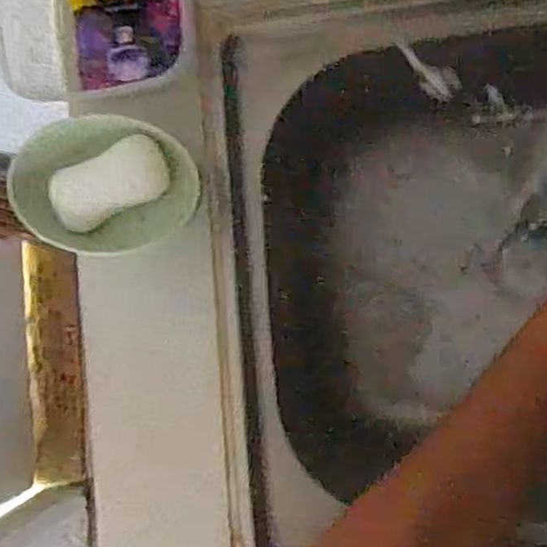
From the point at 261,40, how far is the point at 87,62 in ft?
0.405

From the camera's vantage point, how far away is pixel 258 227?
45.4 centimetres

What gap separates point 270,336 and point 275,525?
131mm

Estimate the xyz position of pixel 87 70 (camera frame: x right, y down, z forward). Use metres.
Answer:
(-0.130, -0.143, 0.462)

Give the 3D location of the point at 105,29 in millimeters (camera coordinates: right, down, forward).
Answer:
(-115, -170, 453)

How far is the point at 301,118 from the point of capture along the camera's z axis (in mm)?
454

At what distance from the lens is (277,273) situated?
1.506 ft

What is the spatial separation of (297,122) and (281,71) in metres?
0.036

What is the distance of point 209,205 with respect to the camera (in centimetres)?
44.5

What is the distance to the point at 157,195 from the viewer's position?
0.425m

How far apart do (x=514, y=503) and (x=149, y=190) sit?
11.78 inches

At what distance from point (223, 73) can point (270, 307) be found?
6.59 inches

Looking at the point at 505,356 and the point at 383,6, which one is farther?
the point at 383,6

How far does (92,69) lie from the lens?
0.462 meters

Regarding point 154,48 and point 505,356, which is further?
point 154,48

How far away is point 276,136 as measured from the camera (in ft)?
1.488

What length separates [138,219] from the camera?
43.3cm

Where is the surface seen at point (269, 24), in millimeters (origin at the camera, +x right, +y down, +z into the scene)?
(-2, -172, 440)

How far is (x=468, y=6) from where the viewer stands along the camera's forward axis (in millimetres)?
417

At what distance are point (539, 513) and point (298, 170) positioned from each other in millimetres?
274
